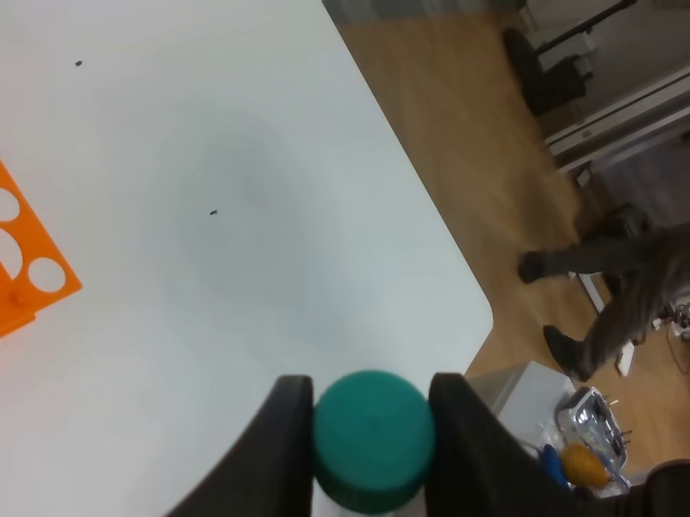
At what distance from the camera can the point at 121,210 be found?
40.0cm

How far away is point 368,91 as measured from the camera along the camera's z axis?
2.347 feet

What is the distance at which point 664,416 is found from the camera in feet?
11.863

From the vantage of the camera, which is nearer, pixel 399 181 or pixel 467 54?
pixel 399 181

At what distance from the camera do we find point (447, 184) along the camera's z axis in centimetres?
262.7

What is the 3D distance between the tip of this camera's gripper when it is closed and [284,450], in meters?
0.034

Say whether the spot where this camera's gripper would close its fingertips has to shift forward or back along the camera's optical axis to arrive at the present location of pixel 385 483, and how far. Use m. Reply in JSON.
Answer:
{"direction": "back", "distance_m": 0.025}

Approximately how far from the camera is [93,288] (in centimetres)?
36.6

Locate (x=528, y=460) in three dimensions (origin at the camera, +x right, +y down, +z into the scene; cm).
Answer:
(2.4, 2.7, 9.0)

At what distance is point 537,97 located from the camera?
3.894 m

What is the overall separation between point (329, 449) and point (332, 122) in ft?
1.829

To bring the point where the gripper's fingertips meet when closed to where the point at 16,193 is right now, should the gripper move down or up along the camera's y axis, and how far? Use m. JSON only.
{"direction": "up", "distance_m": 0.060}

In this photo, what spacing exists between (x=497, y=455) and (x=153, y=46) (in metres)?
0.457

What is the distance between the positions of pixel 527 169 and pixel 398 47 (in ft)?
3.651

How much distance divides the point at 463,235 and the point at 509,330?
16.26 inches

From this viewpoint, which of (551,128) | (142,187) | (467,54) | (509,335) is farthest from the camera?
(551,128)

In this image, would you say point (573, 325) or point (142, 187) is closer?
point (142, 187)

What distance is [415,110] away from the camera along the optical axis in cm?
263.2

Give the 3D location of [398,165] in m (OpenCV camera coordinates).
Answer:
(0.051, -0.106, 0.707)

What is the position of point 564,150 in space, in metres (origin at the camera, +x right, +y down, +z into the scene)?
(1.295, -0.684, 3.994)

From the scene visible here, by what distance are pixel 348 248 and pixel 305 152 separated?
93mm

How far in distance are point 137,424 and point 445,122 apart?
8.642 feet

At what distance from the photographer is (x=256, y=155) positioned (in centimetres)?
52.2

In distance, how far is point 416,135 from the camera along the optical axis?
8.403ft

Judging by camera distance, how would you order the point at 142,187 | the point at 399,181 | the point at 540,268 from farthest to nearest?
the point at 540,268 > the point at 399,181 > the point at 142,187

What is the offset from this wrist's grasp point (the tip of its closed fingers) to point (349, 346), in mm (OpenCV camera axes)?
(-4, 37, 401)

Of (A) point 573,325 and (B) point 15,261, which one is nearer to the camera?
(B) point 15,261
